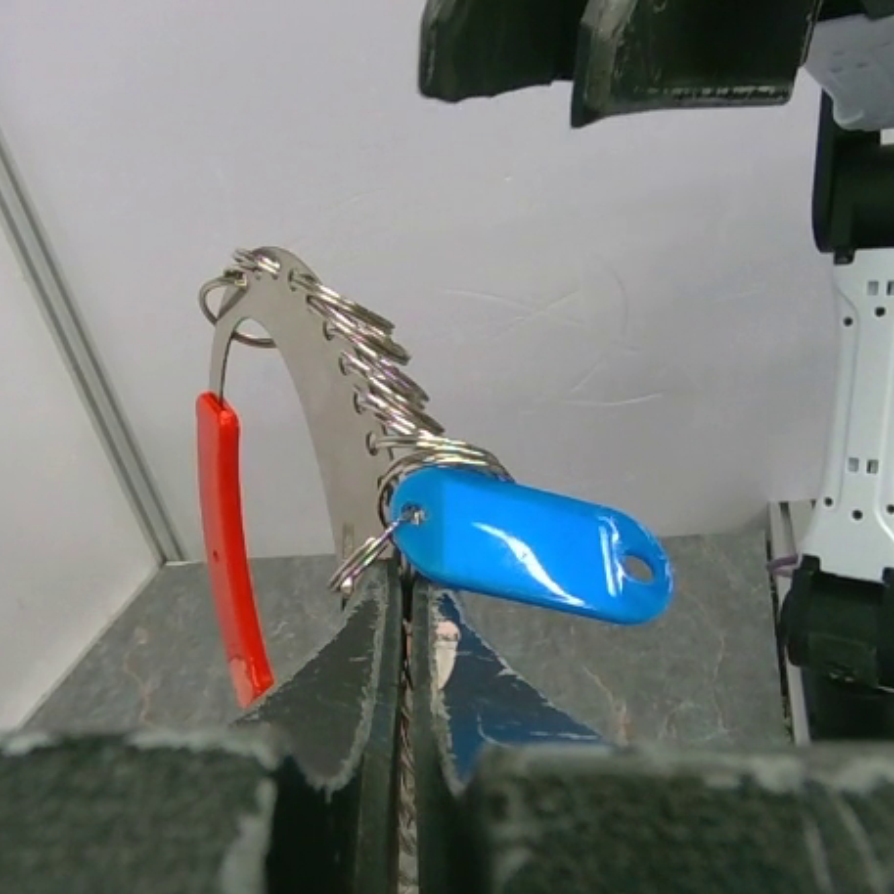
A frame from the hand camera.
Operator: How much jaw opening does the blue key tag require?
Robot: 17 millimeters
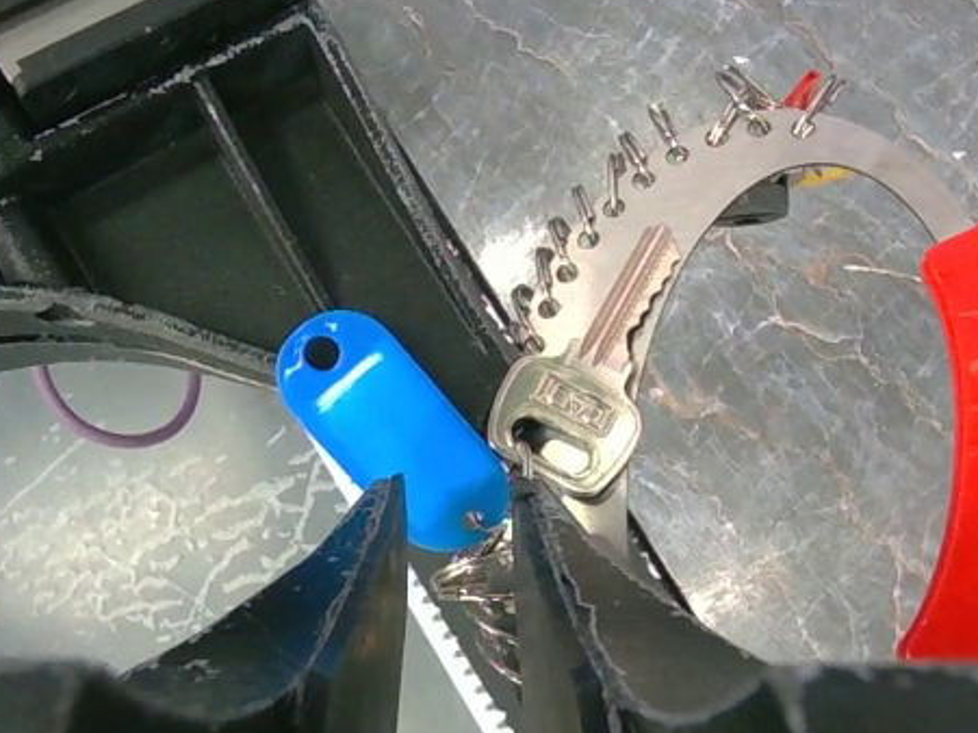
Operator: How much jaw opening does the oblong blue plastic tag require?
Robot: 22 millimeters
